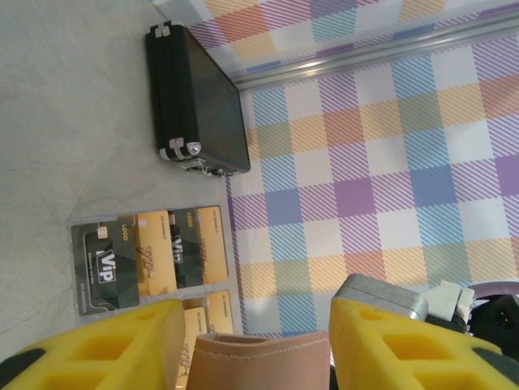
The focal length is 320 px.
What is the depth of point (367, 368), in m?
0.062
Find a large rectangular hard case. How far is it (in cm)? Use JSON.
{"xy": [199, 97], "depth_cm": 48.5}
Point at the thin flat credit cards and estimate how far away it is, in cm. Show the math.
Position in the image: (147, 260)
Edges: (149, 212), (158, 294)
Apparent size = sqrt((158 - 149)**2 + (294 - 212)**2) = 82 px
True size ~ 8.5 cm
Depth = focal length * true size / apparent size = 320 * 8.5 / 82 = 33.2 cm
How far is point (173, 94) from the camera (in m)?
0.463
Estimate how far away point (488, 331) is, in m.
0.200
